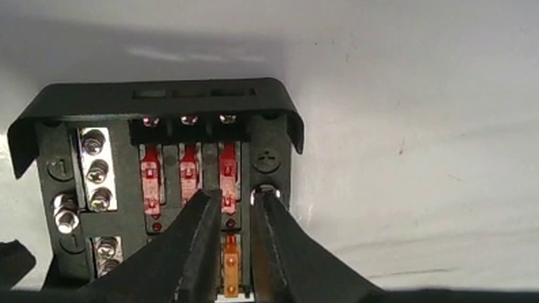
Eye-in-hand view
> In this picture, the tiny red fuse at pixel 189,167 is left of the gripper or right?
left
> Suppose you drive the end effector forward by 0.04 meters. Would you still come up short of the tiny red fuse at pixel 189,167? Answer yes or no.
No.
